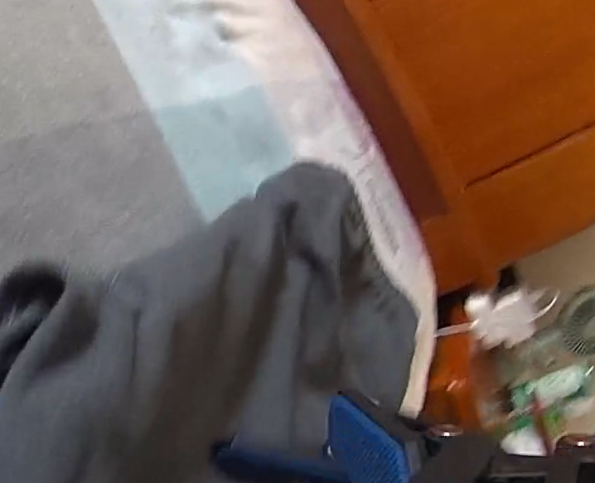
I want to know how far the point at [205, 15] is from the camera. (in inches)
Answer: 16.3
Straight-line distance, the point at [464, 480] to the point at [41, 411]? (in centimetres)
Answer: 9.4
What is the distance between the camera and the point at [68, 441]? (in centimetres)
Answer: 13.4
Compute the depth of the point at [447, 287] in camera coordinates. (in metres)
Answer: 0.807
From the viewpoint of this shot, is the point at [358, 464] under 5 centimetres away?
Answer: no
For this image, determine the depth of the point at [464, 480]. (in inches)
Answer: 3.5
